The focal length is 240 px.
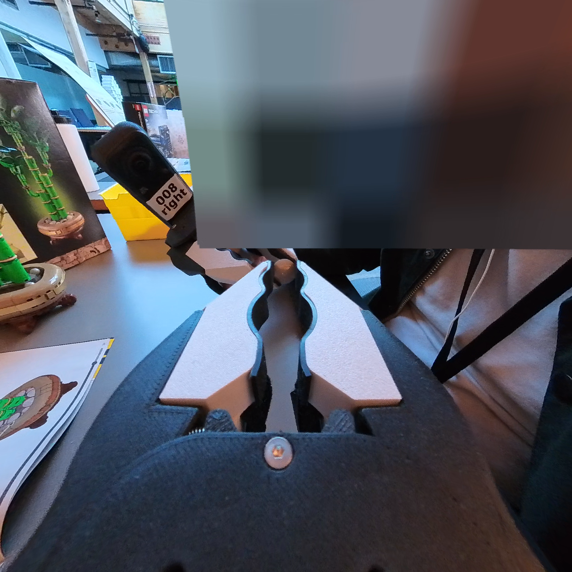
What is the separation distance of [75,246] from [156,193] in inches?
12.96

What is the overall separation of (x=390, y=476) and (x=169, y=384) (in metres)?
0.058

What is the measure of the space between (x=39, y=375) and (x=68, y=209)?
29.7 cm

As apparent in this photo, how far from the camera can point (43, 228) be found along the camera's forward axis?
0.381 meters

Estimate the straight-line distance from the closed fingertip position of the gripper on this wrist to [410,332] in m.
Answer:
0.229

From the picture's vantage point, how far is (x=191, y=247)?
8.30 inches

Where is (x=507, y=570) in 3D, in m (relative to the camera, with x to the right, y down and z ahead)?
(0.034, 0.044, 0.037)

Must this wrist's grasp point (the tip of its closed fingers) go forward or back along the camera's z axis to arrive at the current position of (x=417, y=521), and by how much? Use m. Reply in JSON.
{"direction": "back", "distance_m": 0.111}

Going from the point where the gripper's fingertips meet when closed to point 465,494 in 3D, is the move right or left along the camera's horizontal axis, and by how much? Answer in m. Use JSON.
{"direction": "right", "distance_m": 0.036}

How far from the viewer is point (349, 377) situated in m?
0.070

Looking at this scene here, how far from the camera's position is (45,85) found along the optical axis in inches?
189.26

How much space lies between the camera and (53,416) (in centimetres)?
21.0

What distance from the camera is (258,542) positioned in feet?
0.129

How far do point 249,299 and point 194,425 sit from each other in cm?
5.1

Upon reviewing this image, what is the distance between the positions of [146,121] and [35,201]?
92.3 centimetres

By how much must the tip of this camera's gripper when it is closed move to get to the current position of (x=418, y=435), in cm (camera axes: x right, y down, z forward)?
(3.2, 4.9, -9.6)

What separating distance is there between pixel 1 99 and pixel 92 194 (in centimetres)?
49.9

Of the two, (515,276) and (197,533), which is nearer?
(197,533)

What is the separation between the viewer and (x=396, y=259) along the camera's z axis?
1.040ft

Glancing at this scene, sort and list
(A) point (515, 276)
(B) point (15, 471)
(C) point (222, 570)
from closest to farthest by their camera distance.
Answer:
(C) point (222, 570), (B) point (15, 471), (A) point (515, 276)

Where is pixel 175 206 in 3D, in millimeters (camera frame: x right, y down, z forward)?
(-111, -79, 241)

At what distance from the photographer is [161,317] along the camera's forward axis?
0.324 metres

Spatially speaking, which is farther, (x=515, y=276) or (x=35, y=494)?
(x=515, y=276)

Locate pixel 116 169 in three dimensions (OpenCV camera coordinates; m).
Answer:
(-0.132, -0.091, 0.187)

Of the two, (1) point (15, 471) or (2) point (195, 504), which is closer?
(2) point (195, 504)

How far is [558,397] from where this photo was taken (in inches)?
6.73

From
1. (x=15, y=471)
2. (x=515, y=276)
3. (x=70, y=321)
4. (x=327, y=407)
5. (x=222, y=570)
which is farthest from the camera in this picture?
(x=70, y=321)
